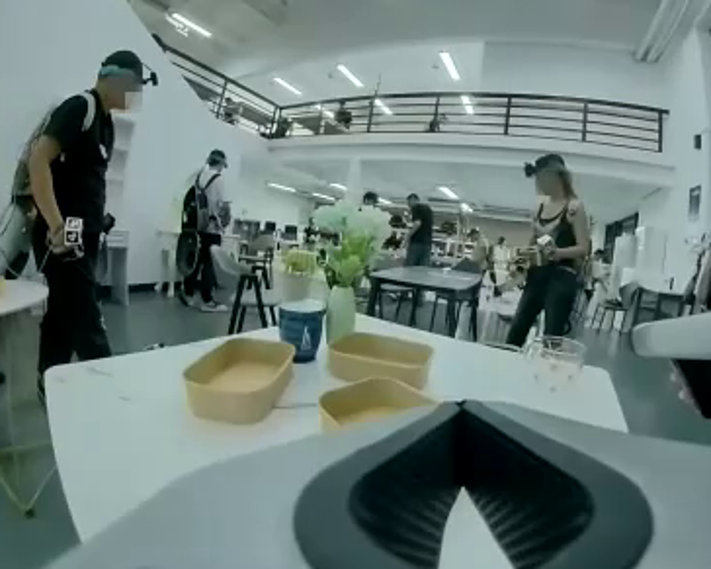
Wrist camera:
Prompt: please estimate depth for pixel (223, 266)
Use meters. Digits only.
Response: 2.2

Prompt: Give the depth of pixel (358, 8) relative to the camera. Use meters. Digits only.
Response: 3.9

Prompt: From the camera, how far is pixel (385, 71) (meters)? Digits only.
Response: 4.6

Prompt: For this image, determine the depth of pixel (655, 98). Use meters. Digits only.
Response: 2.5

